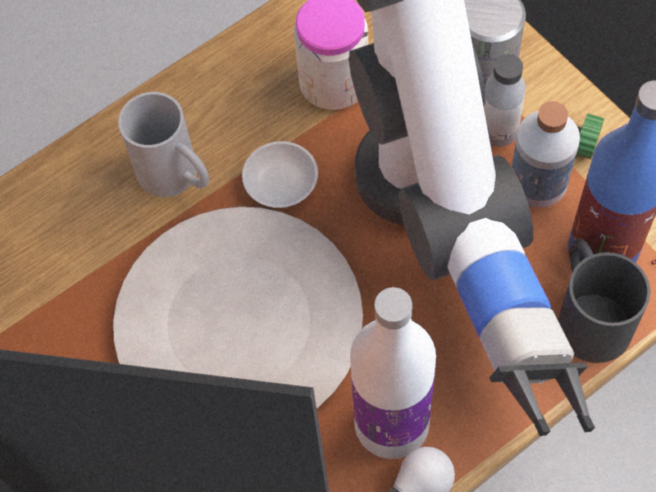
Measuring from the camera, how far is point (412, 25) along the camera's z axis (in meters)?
1.11

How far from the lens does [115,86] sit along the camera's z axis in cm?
235.2

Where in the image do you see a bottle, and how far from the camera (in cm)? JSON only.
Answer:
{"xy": [621, 185], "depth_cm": 118.6}

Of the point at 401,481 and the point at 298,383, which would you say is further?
the point at 298,383

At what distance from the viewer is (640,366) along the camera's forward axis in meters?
2.07

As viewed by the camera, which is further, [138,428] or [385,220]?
[385,220]

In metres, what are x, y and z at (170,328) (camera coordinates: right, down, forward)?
(-0.167, 0.087, 1.349)

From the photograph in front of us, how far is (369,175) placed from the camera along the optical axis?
1.39 metres

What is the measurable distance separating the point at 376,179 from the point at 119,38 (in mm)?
1155

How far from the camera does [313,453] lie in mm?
928

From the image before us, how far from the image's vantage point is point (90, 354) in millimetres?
1344

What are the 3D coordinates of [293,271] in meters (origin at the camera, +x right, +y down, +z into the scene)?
(-0.037, 0.028, 1.370)

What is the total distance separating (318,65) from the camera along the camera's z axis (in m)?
1.38

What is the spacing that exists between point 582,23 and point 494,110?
48.5 cm

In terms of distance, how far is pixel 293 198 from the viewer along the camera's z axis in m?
1.41

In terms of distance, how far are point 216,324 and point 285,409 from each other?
1.679 ft

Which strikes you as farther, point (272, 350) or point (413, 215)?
point (272, 350)

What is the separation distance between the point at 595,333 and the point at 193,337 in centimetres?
41.5
